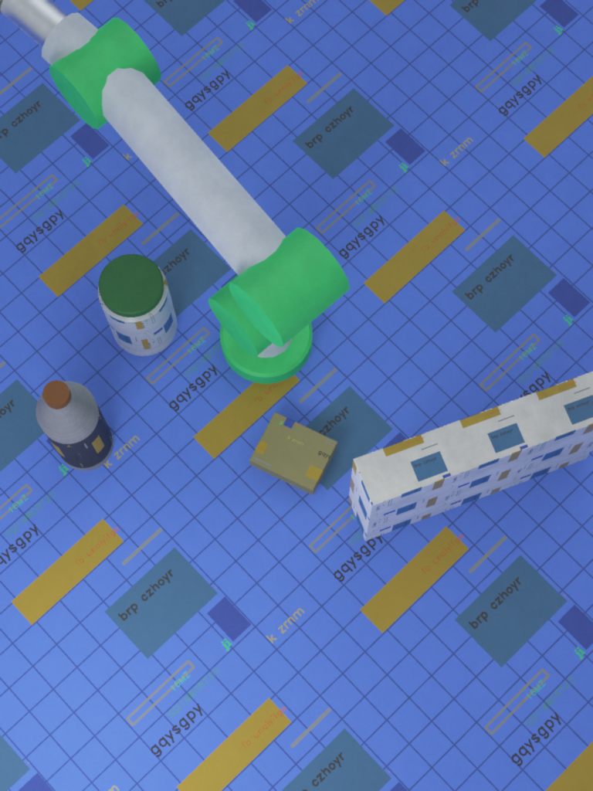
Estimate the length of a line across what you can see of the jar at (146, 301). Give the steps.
True span ≈ 7.9 cm
Endpoints: (106, 315), (169, 294)
Apparent span = √((169 − 106)² + (315 − 294)²) = 66 px
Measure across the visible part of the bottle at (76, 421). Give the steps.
True span ≈ 6.8 cm
Endpoints: (50, 440), (99, 407)
Apparent span = √((99 − 50)² + (440 − 407)²) = 59 px
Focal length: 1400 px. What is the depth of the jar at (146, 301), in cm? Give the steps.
Distance from the camera = focal length × true span / apparent span = 1400 × 7.9 / 66 = 167.6 cm
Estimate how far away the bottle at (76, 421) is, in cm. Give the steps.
Distance from the camera = focal length × true span / apparent span = 1400 × 6.8 / 59 = 161.4 cm
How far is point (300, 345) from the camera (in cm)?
175.8
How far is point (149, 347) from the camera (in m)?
1.758
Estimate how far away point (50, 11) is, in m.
1.633
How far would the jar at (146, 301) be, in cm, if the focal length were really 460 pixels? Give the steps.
Distance from the camera = focal length × true span / apparent span = 460 × 7.9 / 66 = 55.1 cm
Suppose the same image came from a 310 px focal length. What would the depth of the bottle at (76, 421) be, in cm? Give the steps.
Distance from the camera = focal length × true span / apparent span = 310 × 6.8 / 59 = 35.7 cm
